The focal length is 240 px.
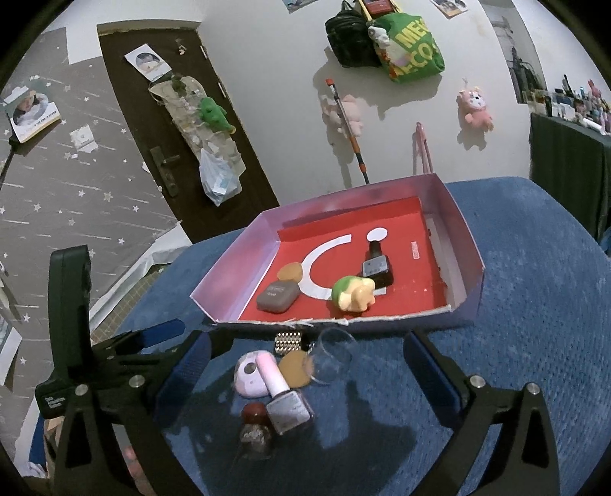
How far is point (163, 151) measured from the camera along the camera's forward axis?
0.847 m

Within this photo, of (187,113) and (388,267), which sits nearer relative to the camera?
(388,267)

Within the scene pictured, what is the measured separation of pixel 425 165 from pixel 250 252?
122.2cm

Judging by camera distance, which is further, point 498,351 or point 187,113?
point 187,113

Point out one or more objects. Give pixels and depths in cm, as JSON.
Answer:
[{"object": "pink-capped bottle", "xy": [282, 396], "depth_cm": 16.9}]

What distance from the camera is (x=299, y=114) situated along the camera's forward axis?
1210 millimetres

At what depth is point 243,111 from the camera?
4.193 feet

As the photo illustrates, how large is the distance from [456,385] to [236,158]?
1.465 metres

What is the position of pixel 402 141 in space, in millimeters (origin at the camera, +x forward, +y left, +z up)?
(1127, -552, 709)

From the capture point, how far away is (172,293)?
476 millimetres

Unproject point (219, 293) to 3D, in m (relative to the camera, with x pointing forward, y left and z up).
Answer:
(0.316, 0.124, -0.040)

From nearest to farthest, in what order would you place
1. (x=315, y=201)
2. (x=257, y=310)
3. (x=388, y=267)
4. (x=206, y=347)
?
(x=206, y=347) < (x=388, y=267) < (x=257, y=310) < (x=315, y=201)

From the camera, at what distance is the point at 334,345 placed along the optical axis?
221mm

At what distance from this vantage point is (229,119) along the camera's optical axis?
1.236 m

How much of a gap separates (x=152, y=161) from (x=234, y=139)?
62.9 centimetres

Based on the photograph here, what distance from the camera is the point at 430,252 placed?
0.264m

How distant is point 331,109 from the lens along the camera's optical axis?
109.8 cm

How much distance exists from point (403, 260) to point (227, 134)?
1.316 m
